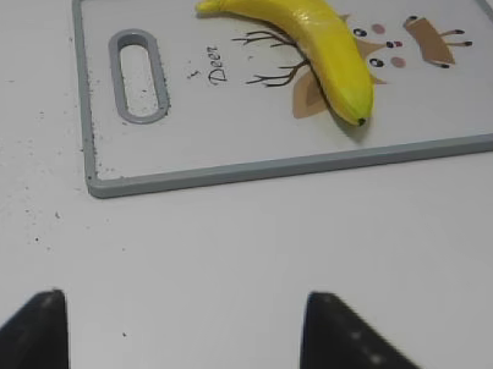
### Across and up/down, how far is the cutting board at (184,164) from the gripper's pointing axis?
right by 0.3 centimeters, then down by 6.6 centimeters

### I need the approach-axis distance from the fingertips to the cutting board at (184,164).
~29.8 centimeters

